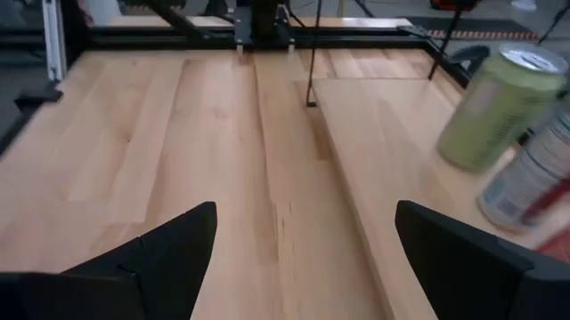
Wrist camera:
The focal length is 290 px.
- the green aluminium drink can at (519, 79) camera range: 10 inches.
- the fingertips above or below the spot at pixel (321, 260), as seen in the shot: Above.
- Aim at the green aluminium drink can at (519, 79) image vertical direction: Up.
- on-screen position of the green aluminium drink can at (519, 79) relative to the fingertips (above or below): Above.
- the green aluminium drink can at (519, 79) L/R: Right.
